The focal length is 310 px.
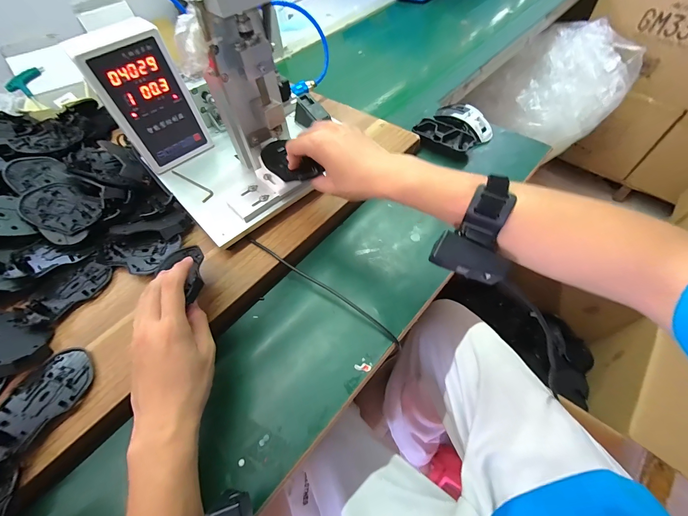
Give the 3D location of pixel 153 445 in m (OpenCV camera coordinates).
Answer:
(-0.159, 0.157, 0.255)

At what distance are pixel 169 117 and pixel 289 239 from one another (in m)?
0.269

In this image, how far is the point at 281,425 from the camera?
0.330 metres

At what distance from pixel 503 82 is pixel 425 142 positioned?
66.9 centimetres

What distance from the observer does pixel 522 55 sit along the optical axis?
1.008 metres

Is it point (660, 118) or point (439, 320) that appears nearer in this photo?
point (439, 320)

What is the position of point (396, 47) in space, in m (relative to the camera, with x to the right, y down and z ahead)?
(0.185, -0.736, 1.068)

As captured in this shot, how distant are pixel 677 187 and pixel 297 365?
1.684 metres

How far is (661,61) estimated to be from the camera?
1.085 meters

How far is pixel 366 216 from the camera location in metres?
0.487

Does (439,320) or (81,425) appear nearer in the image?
(81,425)

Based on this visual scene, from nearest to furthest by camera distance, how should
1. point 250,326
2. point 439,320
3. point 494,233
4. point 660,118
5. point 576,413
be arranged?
point 494,233, point 250,326, point 439,320, point 576,413, point 660,118

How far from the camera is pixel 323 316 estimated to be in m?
0.405

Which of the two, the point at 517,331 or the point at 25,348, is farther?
the point at 517,331

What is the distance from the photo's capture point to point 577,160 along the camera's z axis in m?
1.447

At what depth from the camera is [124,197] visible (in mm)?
466

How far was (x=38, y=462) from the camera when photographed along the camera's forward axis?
294 mm

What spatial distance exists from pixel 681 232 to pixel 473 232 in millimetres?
149

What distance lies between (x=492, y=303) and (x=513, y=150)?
20.16 inches

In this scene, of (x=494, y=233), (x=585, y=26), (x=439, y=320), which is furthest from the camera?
(x=585, y=26)

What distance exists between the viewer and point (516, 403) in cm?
44.2

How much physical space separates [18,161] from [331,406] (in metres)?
0.621

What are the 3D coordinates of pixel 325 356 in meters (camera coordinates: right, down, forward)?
(-0.022, 0.120, 0.374)
